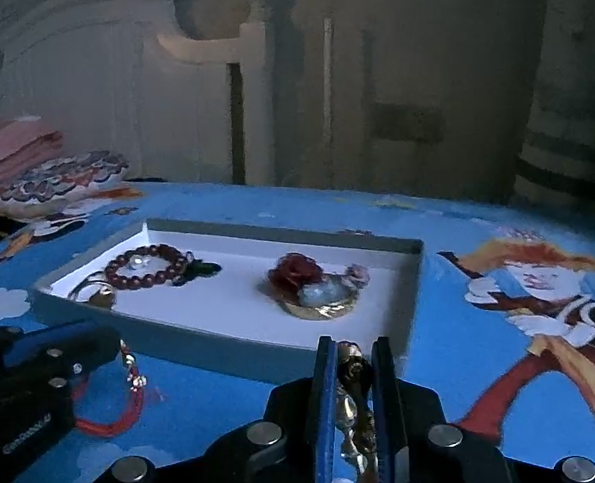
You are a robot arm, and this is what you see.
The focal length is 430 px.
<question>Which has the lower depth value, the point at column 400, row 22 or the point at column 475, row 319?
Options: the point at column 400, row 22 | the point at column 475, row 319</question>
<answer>the point at column 475, row 319</answer>
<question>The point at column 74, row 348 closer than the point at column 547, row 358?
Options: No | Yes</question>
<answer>Yes</answer>
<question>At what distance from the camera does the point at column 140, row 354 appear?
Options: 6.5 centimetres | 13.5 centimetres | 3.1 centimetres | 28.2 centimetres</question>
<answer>28.2 centimetres</answer>
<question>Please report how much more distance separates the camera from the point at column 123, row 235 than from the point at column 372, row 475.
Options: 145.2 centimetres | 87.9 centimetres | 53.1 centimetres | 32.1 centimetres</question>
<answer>32.1 centimetres</answer>
